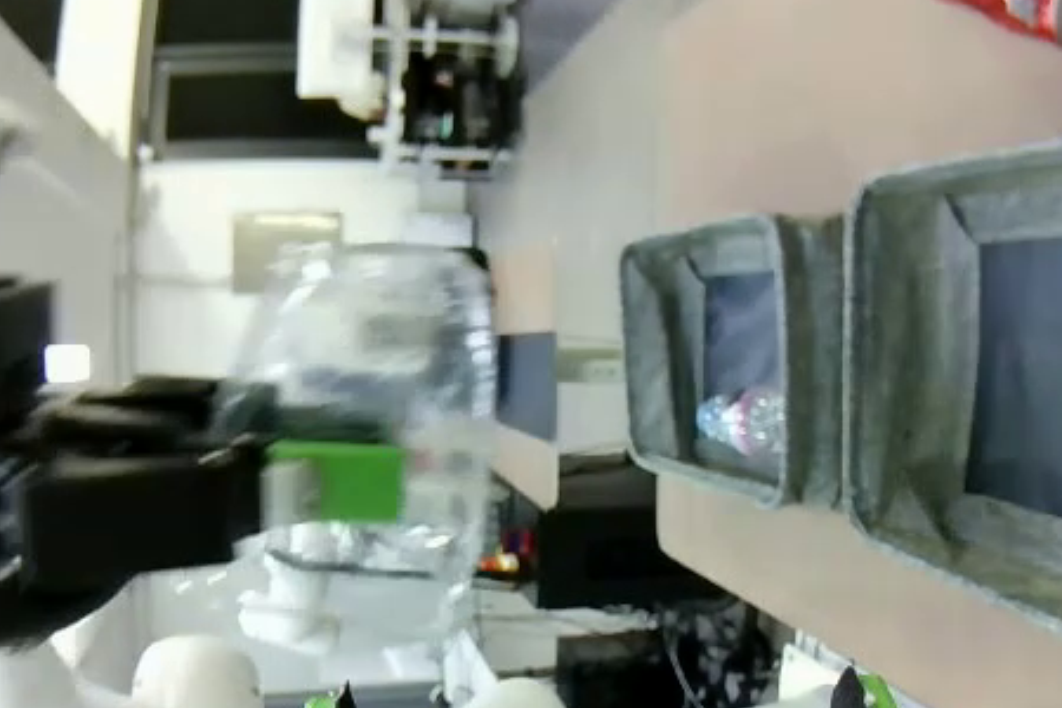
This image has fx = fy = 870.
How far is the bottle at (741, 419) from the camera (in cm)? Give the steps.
Actual size: about 4.8 cm
Endpoints: (741, 392), (741, 451)
Size in pixels = 451 - 392 = 59 px
Depth = focal length * actual size / size in pixels = 870 * 4.8 / 59 = 70.8 cm
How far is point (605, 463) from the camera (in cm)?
221.9
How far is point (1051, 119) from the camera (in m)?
0.398
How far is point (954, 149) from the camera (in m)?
0.483
